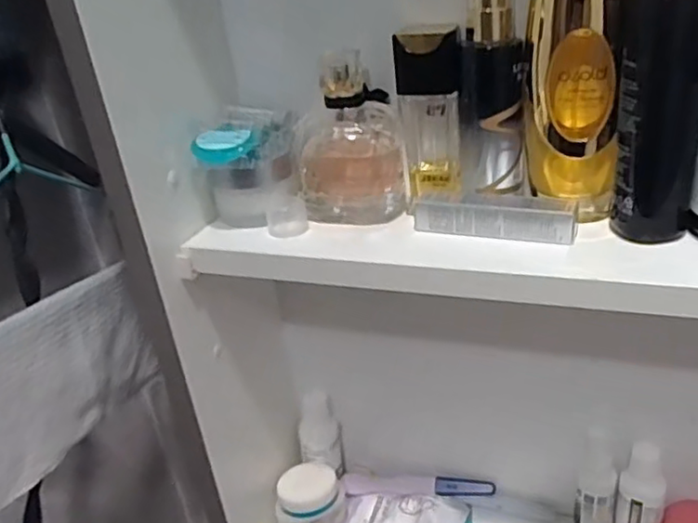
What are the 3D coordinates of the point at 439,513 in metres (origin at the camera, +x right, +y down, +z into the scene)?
(0.074, 0.205, 0.510)

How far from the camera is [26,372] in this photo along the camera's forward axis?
40.9 centimetres

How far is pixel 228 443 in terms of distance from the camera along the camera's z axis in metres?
0.480

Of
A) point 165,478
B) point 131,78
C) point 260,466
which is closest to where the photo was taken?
point 131,78

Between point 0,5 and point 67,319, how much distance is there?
200 mm

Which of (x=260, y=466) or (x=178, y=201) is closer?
(x=178, y=201)

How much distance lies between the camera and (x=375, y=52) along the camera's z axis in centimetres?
40.7

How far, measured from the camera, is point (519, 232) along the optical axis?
0.358 m

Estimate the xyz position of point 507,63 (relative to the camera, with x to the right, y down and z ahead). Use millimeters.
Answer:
(90, -112, 353)

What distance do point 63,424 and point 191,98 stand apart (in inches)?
9.05

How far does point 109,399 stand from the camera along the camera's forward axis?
0.488 meters

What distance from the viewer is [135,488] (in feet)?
2.247

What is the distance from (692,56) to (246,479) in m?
0.427

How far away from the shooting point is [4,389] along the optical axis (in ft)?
1.292

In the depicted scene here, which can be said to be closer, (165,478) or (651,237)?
(651,237)

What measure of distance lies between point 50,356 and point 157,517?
0.360 m

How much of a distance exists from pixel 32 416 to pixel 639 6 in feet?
1.377

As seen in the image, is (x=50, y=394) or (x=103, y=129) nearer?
(x=103, y=129)

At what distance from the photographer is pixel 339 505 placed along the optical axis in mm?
530

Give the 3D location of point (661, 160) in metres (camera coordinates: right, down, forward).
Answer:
(0.164, -0.053, 0.319)

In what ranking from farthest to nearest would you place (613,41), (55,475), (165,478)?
(165,478) → (55,475) → (613,41)

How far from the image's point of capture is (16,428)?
40.5 centimetres

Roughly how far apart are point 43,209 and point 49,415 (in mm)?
209
